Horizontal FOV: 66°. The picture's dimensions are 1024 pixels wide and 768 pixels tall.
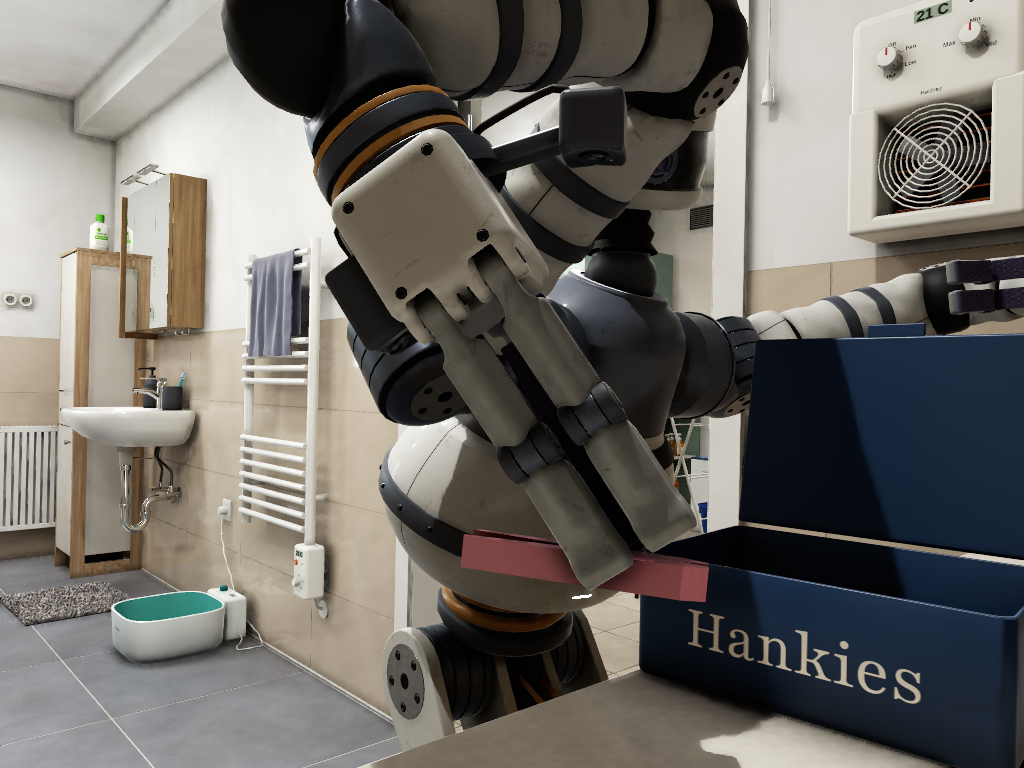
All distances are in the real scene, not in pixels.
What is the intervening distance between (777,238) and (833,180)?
0.433 ft

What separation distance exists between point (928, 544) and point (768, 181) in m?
1.13

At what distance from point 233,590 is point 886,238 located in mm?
2682

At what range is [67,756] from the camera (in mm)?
2025

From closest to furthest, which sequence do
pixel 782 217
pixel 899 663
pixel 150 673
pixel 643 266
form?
pixel 899 663 → pixel 643 266 → pixel 782 217 → pixel 150 673

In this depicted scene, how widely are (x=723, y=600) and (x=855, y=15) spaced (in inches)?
49.93

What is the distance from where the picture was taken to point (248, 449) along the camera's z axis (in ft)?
9.35

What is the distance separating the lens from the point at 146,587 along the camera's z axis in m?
3.68

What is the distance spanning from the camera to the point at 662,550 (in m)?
0.40

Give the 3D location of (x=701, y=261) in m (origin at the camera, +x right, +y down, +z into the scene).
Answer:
(1.431, -0.925, 5.922)

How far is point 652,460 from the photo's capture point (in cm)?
27.1

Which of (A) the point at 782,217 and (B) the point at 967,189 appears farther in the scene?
(A) the point at 782,217

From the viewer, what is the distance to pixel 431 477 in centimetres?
73.5

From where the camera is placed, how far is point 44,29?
348.0 centimetres

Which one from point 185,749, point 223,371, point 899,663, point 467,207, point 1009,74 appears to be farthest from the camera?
point 223,371

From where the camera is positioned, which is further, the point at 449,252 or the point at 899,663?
the point at 899,663

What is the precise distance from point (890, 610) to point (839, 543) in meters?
0.12

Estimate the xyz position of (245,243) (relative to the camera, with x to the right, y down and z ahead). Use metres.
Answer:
(-1.063, -0.560, 3.127)

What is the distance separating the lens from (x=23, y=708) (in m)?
2.31

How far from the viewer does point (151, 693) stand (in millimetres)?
2441

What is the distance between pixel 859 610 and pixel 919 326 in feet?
0.60

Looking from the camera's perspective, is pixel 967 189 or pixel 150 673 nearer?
pixel 967 189

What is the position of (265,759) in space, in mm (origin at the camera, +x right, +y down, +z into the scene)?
(-638, 973, 2031)
